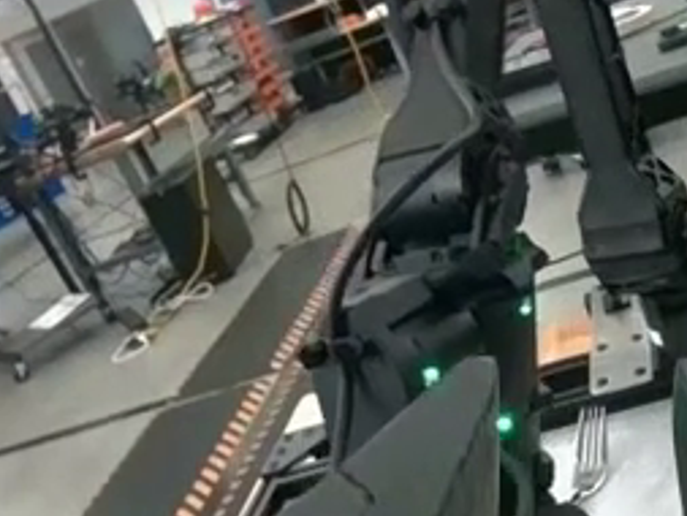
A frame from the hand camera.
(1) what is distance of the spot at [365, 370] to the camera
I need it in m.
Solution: Close to 0.389 m.
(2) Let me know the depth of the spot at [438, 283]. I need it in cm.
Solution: Depth: 39.4 cm.
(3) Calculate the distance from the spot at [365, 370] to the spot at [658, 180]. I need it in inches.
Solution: Approximately 11.5 in.
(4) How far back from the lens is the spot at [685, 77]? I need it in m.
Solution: Maybe 1.127 m.
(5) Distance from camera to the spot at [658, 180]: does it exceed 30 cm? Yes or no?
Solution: Yes.
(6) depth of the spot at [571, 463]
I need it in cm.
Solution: That's 69.1 cm.
